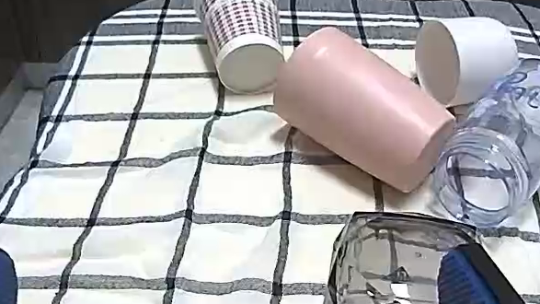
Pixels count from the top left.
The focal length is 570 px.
**How long is the pink cup at pixel (338, 91)?**
0.114m

**Check whether the width of the pink cup at pixel (338, 91) is under 0.09m. (yes/no)**
yes

**In the actual world, the pink cup at pixel (338, 91) is how far from the white cup at pixel (465, 54)?**
0.111m

